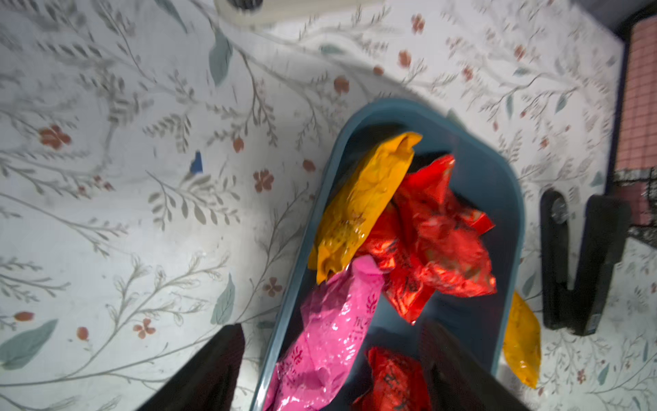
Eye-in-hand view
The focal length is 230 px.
Question: The orange-yellow foil tea bag @ column 352, row 213: how wide? [m] A rough figure will do. Answer in JSON.
Answer: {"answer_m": 0.03}

Question: Ranking the orange-yellow foil tea bag @ column 352, row 213 and the red sachet @ column 398, row 393 by distance from the camera, which comes out farther? Answer in JSON.
Answer: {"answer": "red sachet"}

Question: The red sachet @ column 398, row 393 to the orange-yellow foil tea bag @ column 352, row 213, how far? [m] A rough figure will do. Answer in JSON.
Answer: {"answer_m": 0.14}

Question: wondering how long the orange-yellow foil tea bag @ column 352, row 213 is
[m] A rough figure will do. Answer in JSON.
Answer: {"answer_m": 0.10}

